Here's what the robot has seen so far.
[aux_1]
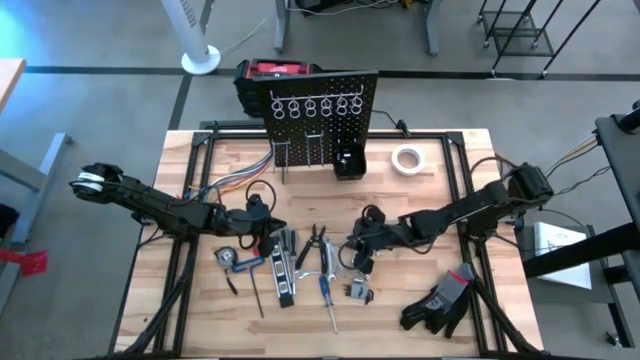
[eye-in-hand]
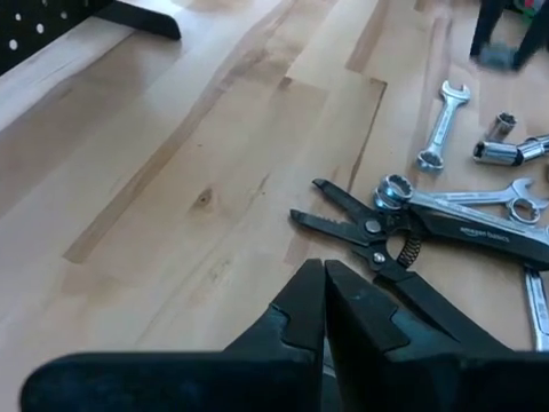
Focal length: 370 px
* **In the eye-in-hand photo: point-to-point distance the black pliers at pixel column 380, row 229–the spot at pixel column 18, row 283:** 19.7 centimetres
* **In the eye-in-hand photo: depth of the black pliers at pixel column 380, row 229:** 22.3 centimetres
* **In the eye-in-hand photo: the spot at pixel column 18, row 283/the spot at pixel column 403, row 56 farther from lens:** the spot at pixel column 403, row 56
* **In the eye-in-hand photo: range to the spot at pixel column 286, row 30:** 38.0 centimetres
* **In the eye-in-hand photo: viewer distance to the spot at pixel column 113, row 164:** 24.3 centimetres
